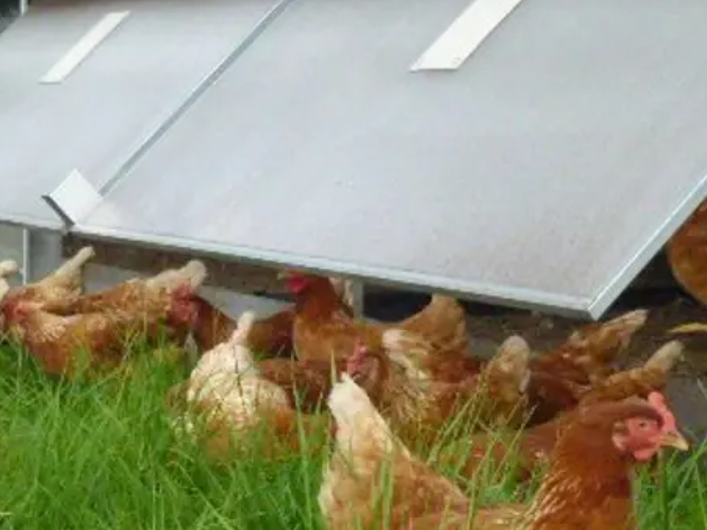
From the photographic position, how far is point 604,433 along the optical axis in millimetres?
2469

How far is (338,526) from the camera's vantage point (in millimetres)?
2485

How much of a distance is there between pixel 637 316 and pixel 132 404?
1338mm

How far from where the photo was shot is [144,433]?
3.18 meters

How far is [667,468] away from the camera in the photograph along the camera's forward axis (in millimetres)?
2877

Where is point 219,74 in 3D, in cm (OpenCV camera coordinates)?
(-35, -50, 450)

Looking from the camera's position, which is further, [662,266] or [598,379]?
[662,266]

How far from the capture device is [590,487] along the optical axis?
2422 mm

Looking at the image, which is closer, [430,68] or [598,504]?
[598,504]

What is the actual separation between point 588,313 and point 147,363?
1.63 metres

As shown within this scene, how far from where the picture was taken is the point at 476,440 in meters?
3.19

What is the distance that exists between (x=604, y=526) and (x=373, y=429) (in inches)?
16.2

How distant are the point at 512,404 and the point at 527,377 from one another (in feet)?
0.45

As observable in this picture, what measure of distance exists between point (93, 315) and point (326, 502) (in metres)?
2.07

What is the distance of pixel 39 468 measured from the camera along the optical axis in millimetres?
2970

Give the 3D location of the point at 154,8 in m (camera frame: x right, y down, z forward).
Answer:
(-0.65, -0.83, 5.57)

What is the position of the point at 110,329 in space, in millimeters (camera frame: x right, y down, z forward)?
(-627, 165, 4392)

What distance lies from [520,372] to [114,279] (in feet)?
11.3

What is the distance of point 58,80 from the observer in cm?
557

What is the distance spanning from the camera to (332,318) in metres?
4.32

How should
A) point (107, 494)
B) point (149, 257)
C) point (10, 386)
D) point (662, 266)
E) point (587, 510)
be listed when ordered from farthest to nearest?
point (149, 257)
point (662, 266)
point (10, 386)
point (107, 494)
point (587, 510)

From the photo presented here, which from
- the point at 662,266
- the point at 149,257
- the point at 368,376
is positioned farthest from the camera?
the point at 149,257

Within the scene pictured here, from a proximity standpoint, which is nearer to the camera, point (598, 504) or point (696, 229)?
point (598, 504)
